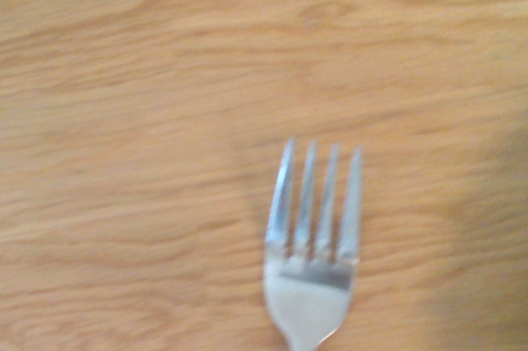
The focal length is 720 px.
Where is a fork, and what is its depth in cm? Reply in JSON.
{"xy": [307, 284], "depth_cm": 21.9}
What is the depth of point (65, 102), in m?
0.242
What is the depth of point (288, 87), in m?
0.232
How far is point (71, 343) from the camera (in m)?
0.232
